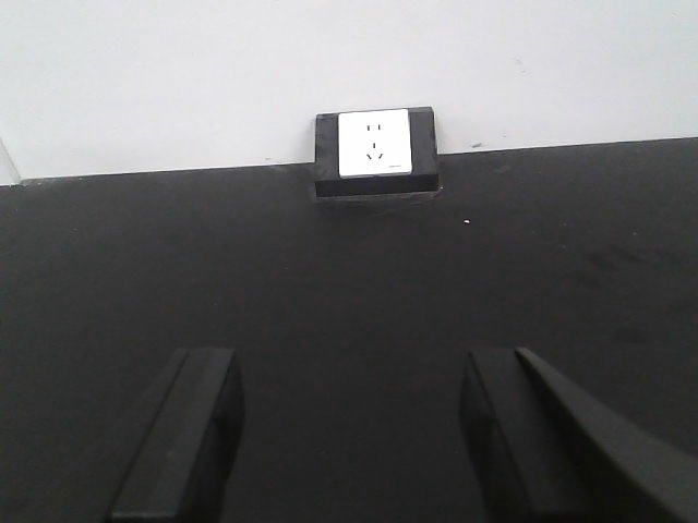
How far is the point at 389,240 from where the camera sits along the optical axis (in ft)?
1.905

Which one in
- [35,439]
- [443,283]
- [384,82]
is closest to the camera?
[35,439]

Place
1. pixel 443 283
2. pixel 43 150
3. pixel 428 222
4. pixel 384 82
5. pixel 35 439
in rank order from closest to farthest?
pixel 35 439 → pixel 443 283 → pixel 428 222 → pixel 384 82 → pixel 43 150

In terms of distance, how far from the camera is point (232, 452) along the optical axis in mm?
108

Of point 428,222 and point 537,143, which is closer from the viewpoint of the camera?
point 428,222

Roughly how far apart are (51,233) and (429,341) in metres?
0.471

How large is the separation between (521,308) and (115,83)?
0.547 metres

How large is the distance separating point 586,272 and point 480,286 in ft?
0.327

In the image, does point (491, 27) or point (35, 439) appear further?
point (491, 27)

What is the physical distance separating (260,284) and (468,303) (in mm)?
205

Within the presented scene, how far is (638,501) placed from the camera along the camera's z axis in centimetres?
6.8

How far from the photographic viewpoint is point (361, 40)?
2.067 feet

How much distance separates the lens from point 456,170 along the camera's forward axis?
679mm

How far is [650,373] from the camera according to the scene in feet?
1.366

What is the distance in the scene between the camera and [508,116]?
681 millimetres

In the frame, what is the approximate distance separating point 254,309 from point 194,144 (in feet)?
1.004

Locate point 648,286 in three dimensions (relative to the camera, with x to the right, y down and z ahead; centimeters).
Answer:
(26.7, 3.8, 49.0)

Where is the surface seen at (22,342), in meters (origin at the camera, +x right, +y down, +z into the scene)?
(-0.308, 0.093, 0.508)

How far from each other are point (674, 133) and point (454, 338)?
44.8 centimetres

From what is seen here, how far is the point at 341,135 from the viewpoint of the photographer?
65.9 cm

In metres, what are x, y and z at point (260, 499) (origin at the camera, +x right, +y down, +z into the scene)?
(-0.062, 0.173, 0.365)

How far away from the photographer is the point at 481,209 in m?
0.609

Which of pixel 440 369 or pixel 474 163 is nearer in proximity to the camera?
pixel 440 369
